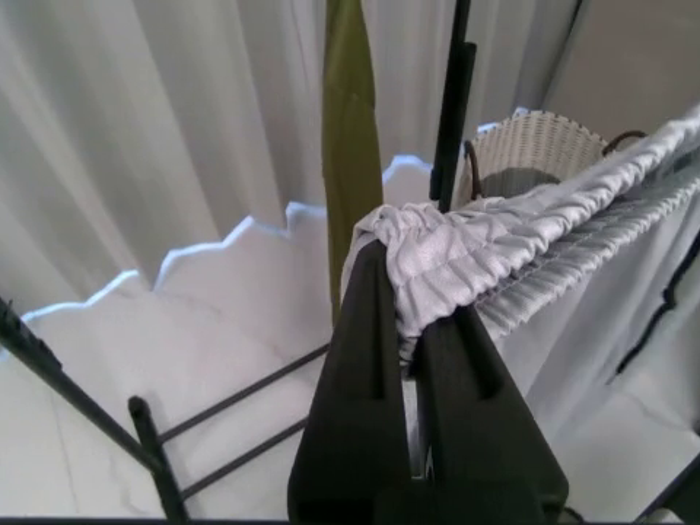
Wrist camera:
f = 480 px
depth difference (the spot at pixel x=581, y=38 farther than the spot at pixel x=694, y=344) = 29.3 centimeters
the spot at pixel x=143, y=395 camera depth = 114.3 centimeters
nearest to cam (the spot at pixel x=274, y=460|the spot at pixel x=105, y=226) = The spot at pixel x=274, y=460
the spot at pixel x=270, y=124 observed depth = 125.0 centimeters
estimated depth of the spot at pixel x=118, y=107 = 107.5 centimeters
